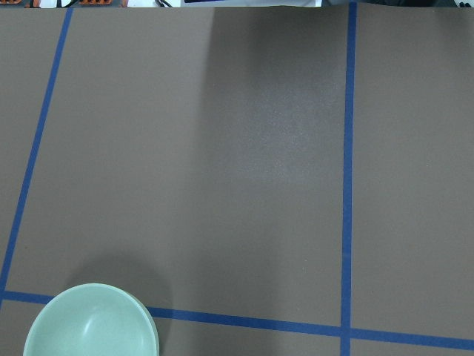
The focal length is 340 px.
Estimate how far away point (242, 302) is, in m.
0.378
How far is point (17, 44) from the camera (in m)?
0.493
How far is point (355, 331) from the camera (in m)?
0.359
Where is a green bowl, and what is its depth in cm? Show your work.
Position in the image: (94, 319)
Edges: (35, 319), (152, 319)
Size in the image = 152 − 35 = 117 px
Physical size ≈ 11.9 cm
Distance from the camera = focal length × physical size ÷ size in the image = 340 × 11.9 ÷ 117 = 34.6 cm
